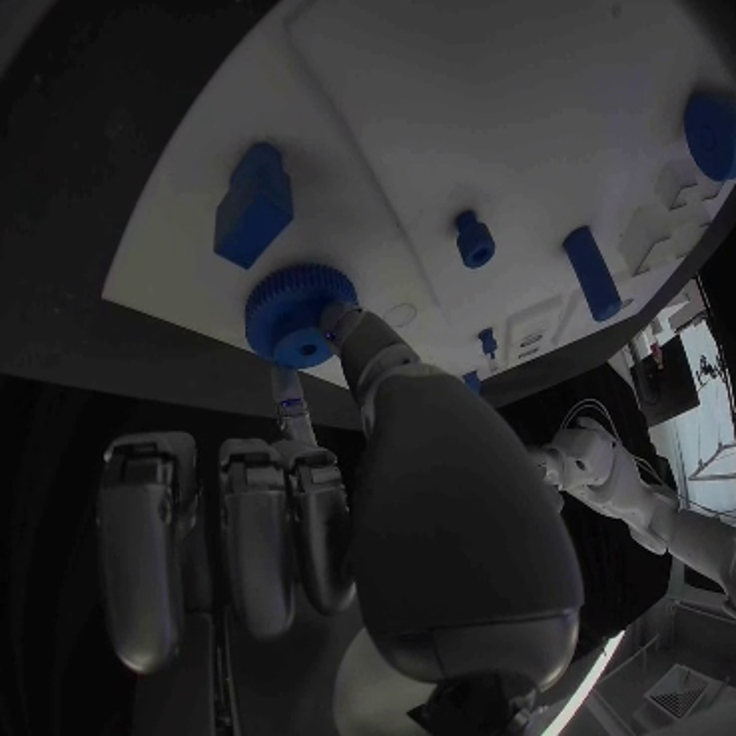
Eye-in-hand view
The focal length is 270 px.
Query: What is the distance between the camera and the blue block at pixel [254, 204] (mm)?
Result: The blue block at pixel [254, 204] sits about 58 millimetres away.
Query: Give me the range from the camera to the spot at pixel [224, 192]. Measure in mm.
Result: It's roughly 79 millimetres from the lens.
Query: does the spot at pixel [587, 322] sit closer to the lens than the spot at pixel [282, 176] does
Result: No
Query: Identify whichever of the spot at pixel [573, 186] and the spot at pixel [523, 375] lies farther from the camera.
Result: Farther: the spot at pixel [523, 375]
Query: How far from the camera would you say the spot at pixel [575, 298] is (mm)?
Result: Estimated at 196 millimetres.
